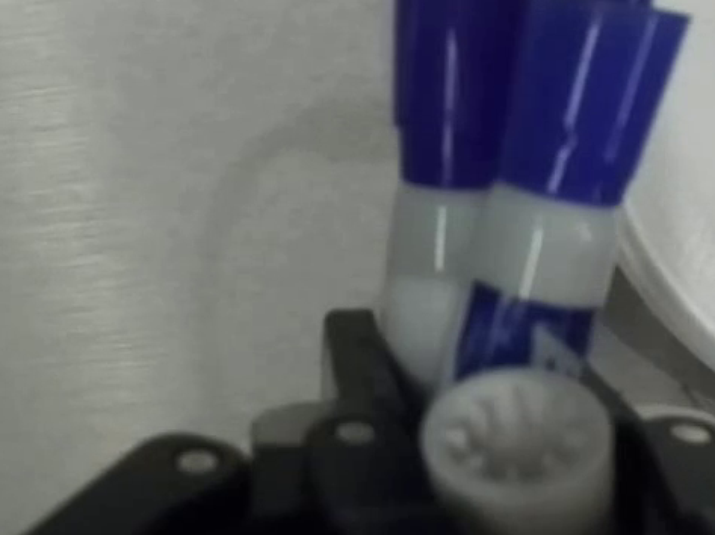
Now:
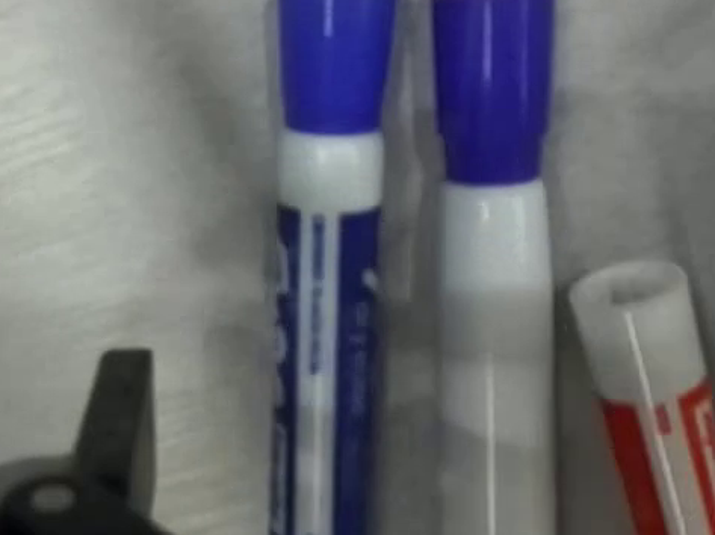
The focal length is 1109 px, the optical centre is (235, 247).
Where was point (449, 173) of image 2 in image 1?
moved
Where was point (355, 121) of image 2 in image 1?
moved
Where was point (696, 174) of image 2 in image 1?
hidden
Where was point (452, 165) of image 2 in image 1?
moved
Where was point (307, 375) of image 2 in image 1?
moved
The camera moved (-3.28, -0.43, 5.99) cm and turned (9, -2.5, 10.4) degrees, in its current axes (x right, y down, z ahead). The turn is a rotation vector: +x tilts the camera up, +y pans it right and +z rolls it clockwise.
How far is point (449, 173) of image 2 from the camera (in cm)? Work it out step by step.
Same point in image 1: it moved, so can't triangulate
Depth by eye ≈ 17.8 cm
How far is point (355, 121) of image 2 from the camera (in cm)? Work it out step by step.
Same point in image 1: it moved, so can't triangulate
Depth by eye ≈ 16.7 cm
